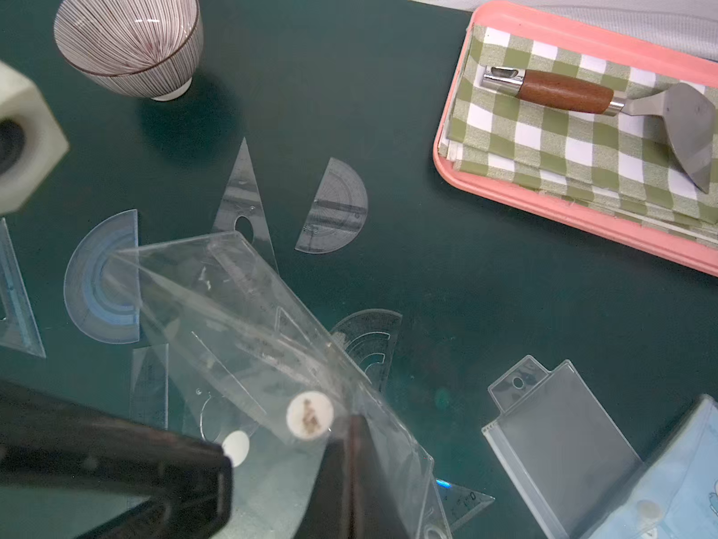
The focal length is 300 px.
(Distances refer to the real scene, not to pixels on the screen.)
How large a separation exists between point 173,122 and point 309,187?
0.148 meters

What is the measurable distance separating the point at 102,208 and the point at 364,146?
24.1cm

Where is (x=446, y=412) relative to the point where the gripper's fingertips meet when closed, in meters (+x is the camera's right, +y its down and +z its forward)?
(0.069, 0.051, 0.136)

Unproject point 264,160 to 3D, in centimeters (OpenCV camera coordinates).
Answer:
(-8.8, -9.6, 27.8)

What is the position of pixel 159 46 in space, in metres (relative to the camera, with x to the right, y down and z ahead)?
(-0.195, -0.204, 0.282)

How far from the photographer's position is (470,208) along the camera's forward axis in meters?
0.280

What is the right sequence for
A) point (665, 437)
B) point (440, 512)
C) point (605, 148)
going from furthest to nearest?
1. point (605, 148)
2. point (665, 437)
3. point (440, 512)

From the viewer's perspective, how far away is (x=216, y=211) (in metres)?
0.262

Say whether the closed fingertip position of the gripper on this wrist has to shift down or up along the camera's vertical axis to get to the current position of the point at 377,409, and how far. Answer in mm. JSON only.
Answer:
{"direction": "down", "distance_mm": 47}

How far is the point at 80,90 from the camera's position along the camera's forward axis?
0.284 metres

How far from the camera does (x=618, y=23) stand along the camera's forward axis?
35.1 cm

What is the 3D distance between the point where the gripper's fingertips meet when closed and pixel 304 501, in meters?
0.157

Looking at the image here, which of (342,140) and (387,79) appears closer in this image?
(342,140)

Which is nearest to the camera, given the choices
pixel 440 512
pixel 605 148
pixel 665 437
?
pixel 440 512

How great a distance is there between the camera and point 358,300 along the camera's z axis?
0.250 metres

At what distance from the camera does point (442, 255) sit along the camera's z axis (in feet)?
0.872

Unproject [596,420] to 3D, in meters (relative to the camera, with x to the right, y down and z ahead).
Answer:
(0.179, 0.106, 0.238)

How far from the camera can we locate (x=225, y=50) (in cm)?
31.0

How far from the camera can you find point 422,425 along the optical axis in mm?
229

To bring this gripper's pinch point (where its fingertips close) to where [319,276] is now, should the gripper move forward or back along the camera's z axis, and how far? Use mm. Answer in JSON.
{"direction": "forward", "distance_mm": 156}

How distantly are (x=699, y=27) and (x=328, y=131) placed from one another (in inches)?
16.60

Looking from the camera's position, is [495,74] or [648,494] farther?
[495,74]

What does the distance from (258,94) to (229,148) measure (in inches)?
2.53

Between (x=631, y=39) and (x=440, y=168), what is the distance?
26.0 centimetres

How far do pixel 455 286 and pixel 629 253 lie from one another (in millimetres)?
163

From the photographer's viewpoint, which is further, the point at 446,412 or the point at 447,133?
the point at 447,133

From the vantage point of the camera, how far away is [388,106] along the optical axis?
0.304 m
